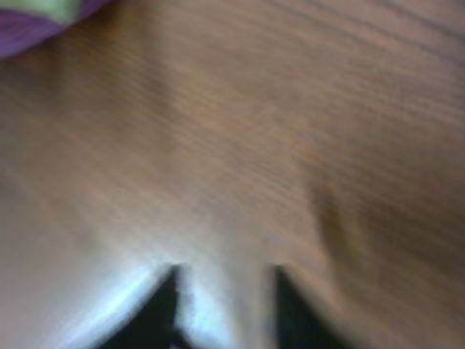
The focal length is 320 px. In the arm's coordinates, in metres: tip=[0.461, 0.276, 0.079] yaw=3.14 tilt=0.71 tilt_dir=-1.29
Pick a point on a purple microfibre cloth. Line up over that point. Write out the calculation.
Purple microfibre cloth: pixel (2, 32)
Where the gripper would land: (260, 272)
Offset right in the picture ≈ -0.181 m
Offset up in the picture ≈ 0.165 m
Picture right, in the arm's axes = (cos(yaw), sin(yaw)) = (cos(3.14), sin(3.14)) = (-1.000, 0.002)
Picture up, in the arm's axes = (-sin(yaw), cos(yaw)) = (-0.002, -1.000)
Move = offset right × picture right + offset up × picture up = -0.181 × (-1.000, 0.002) + 0.165 × (-0.002, -1.000) = (0.181, -0.165) m
New position = tip + move = (0.461, 0.276) + (0.181, -0.165) = (0.642, 0.111) m
Distance to move = √(0.181² + (-0.165)²) = 0.245 m
Lined up to begin with (within 0.02 m)? 0.245 ≥ 0.02, so no
